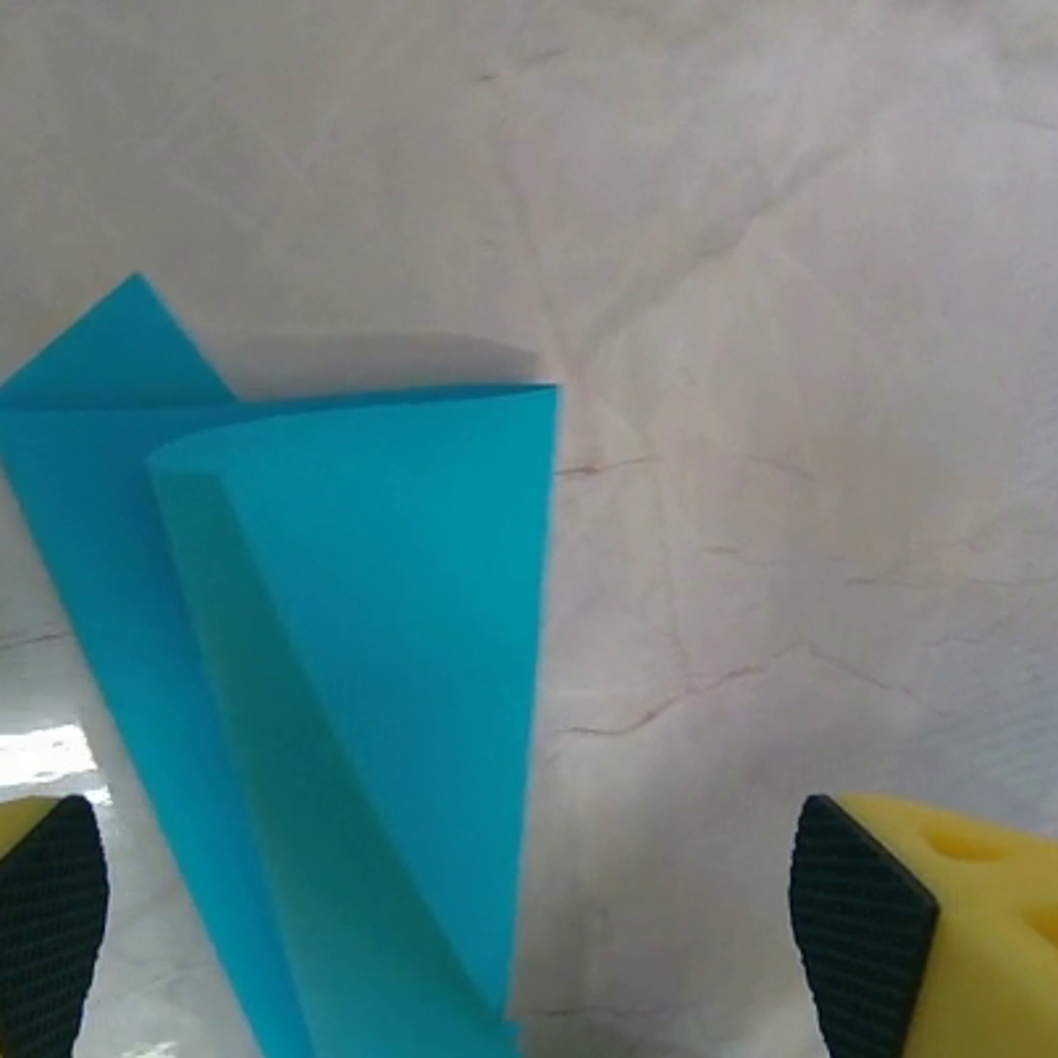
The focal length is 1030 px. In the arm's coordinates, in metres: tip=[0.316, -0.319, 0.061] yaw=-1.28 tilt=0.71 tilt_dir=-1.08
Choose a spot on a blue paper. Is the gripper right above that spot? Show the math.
Blue paper: at (297, 584)
Going straight down, the gripper lands at: (232, 680)
Offset right in the image ≈ 0.009 m
Offset up in the image ≈ 0.010 m
Image right, in the arm's axes = (cos(yaw), sin(yaw)) = (cos(-1.28), sin(-1.28)) = (0.287, -0.958)
Image up, in the arm's axes = (-sin(yaw), cos(yaw)) = (0.958, 0.287)
Move = offset right × image right + offset up × image up = 0.009 × (0.287, -0.958) + 0.010 × (0.958, 0.287) = (0.012, -0.006) m
New position = tip + move = (0.316, -0.319) + (0.012, -0.006) = (0.328, -0.325) m
Length of the move = √(0.012² + (-0.006)²) = 0.013 m
Lined up (within 0.02 m)? 0.013 < 0.02, so yes
